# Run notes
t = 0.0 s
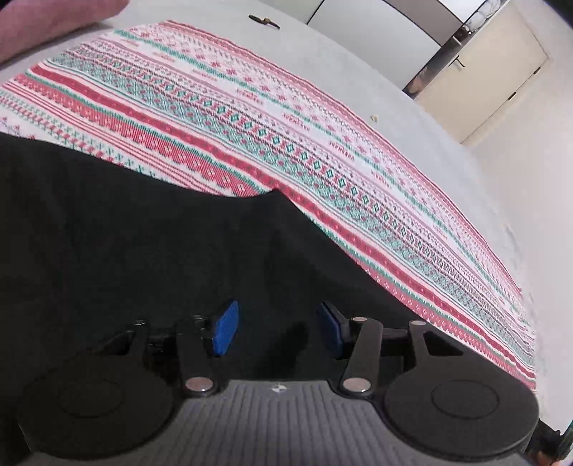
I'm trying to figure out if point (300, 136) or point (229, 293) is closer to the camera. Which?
Going with point (229, 293).
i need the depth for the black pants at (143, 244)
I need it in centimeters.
I'd estimate 15 cm.
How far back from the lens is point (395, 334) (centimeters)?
Estimated at 9 cm.
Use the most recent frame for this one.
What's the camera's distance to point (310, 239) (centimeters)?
I'd estimate 22 cm.
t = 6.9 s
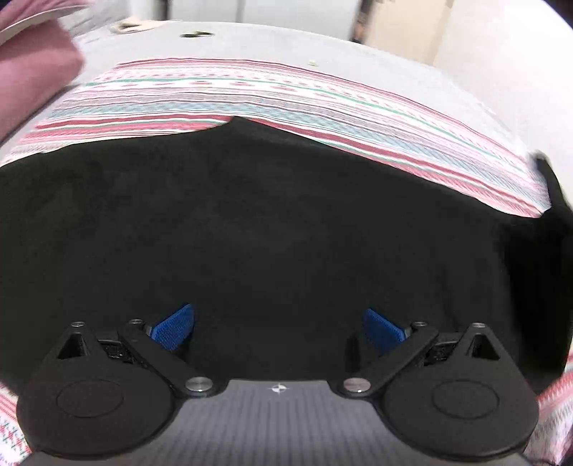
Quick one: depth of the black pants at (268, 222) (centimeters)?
I'd estimate 19 cm.
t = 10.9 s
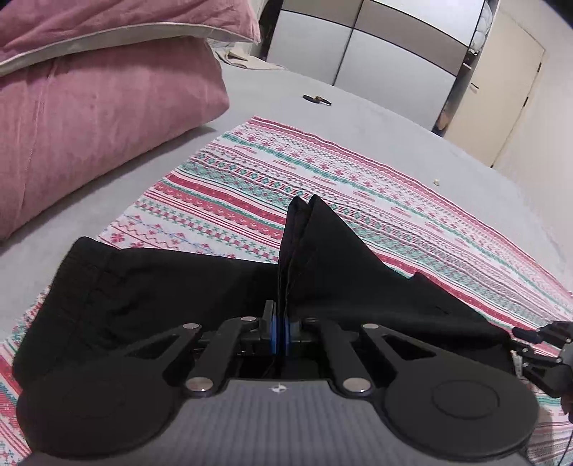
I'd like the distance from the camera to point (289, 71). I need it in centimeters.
Its depth is about 120 cm.
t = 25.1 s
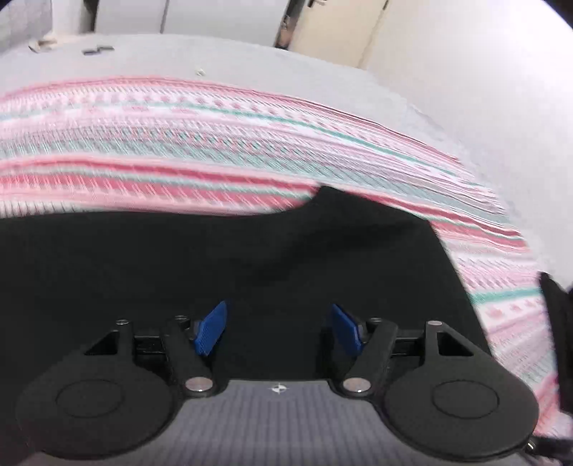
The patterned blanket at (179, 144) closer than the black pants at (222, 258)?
no
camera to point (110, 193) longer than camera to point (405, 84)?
no
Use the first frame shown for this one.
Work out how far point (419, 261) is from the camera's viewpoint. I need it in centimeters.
Its depth is about 31 cm.
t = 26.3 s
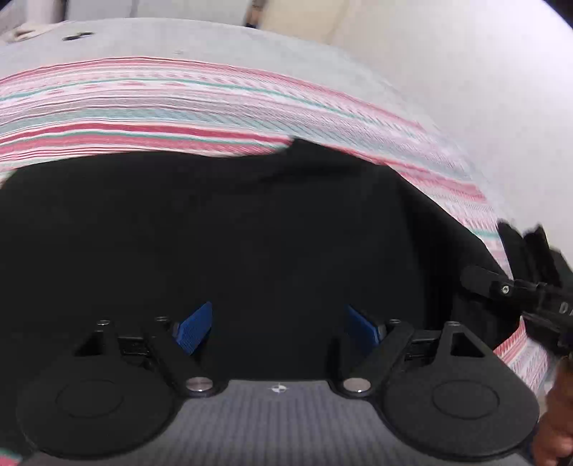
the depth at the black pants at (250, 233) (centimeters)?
The depth is 19 cm.
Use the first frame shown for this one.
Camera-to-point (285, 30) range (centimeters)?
About 65 cm from the camera.
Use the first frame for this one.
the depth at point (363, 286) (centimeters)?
Around 22 cm.
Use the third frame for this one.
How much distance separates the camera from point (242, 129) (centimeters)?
Close to 49 cm.
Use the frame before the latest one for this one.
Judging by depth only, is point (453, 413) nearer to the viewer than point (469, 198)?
yes
